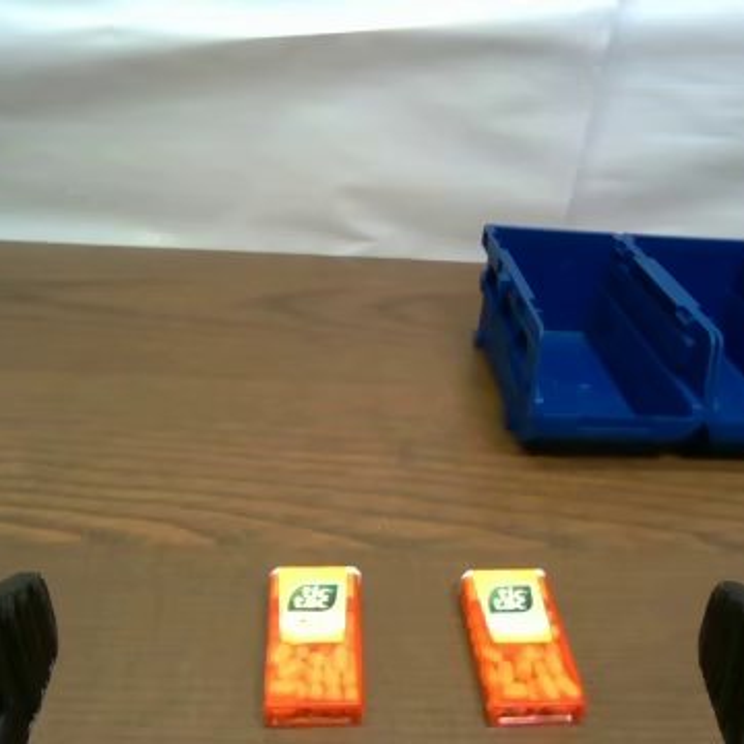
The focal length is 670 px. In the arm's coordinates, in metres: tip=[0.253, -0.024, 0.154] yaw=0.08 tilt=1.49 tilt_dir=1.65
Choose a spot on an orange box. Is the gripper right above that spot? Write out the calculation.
Orange box: pixel (317, 652)
Spot straight below the gripper: below the image
Gap right in the image: about -0.013 m
Gap up in the image: about 0.098 m
Image right, in the arm's axes = (cos(yaw), sin(yaw)) = (cos(0.08), sin(0.08)) = (0.997, 0.080)
Image up, in the arm's axes = (-sin(yaw), cos(yaw)) = (-0.080, 0.997)
Move = gap right * image right + gap up * image up = -0.013 * (0.997, 0.080) + 0.098 * (-0.080, 0.997) = (-0.021, 0.097) m
Target = tip + move = (0.253, -0.024) + (-0.021, 0.097) = (0.232, 0.073) m
Length of the move = sqrt((-0.021)^2 + 0.097^2) = 0.099 m
Lined up (within 0.02 m)? 0.099 >= 0.02, so no
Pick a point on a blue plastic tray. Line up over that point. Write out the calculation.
Blue plastic tray: pixel (660, 339)
Spot straight below the gripper: below the image
Gap right in the image: about 0.163 m
Gap up in the image: about 0.294 m
Image right, in the arm's axes = (cos(yaw), sin(yaw)) = (cos(0.08), sin(0.08)) = (0.997, 0.080)
Image up, in the arm's axes = (-sin(yaw), cos(yaw)) = (-0.080, 0.997)
Move = gap right * image right + gap up * image up = 0.163 * (0.997, 0.080) + 0.294 * (-0.080, 0.997) = (0.139, 0.306) m
Target = tip + move = (0.253, -0.024) + (0.139, 0.306) = (0.392, 0.282) m
Length of the move = sqrt(0.139^2 + 0.306^2) = 0.336 m
Lined up before moving (within 0.02 m)? 0.336 >= 0.02, so no
